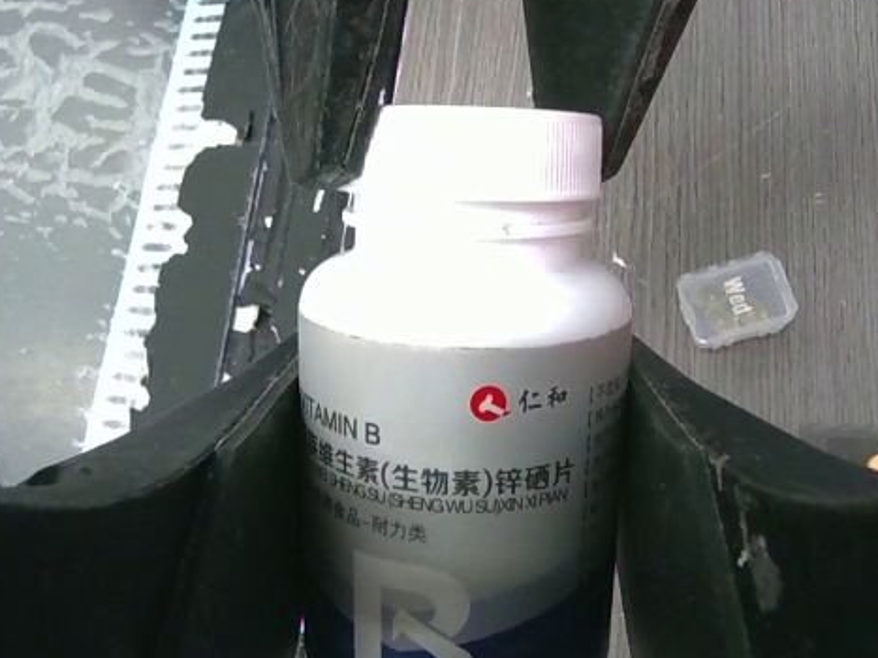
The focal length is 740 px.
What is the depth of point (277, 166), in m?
0.368
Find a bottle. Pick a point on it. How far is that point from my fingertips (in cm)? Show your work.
Where the fingertips would meet: pixel (464, 339), depth ≈ 14.9 cm
Bottle: pixel (467, 337), depth ≈ 9.1 cm
Forward = object depth − fingertip depth = 9.1 − 14.9 = -5.8 cm
Right of the fingertips ≈ 0.1 cm
Down from the fingertips ≈ -0.7 cm
Straight-line distance = √(forward² + right² + down²) = √((-5.8)² + 0.1² + (-0.7)²) = 5.8 cm
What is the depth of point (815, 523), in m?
0.049
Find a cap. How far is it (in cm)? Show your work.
Position in the image: (450, 153)
Opposite edges: (368, 151), (601, 157)
Size in the image = √((601 − 368)² + (157 − 151)²) = 233 px
Physical size ≈ 3.2 cm
Distance from the camera = focal length × physical size ÷ size in the image = 740 × 3.2 ÷ 233 = 10.2 cm
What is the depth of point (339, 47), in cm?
8.9
